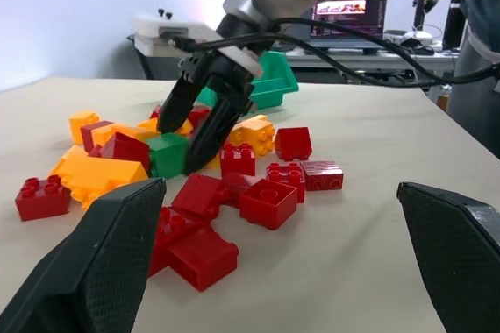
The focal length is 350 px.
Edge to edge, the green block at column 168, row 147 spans 1.2in.
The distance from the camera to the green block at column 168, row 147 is 11.4in.
